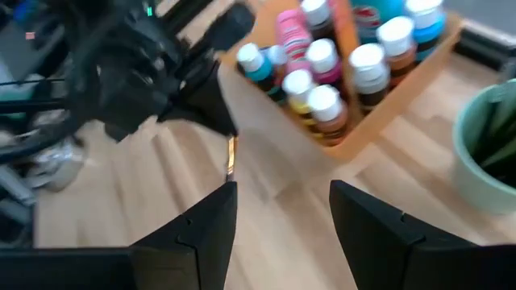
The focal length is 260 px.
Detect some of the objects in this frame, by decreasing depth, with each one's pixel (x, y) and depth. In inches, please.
pink bottle: [292, 34], 14.1 in
paint bottle: [277, 55], 13.3 in
paint bottle: [318, 14], 11.7 in
paint bottle: [325, 62], 10.3 in
wooden box: [362, 130], 10.2 in
paint bottle: [297, 84], 10.1 in
paint bottle: [371, 77], 9.5 in
paint bottle: [330, 113], 9.5 in
paint bottle: [428, 16], 9.1 in
paint bottle: [395, 35], 9.0 in
light green cup: [480, 189], 7.5 in

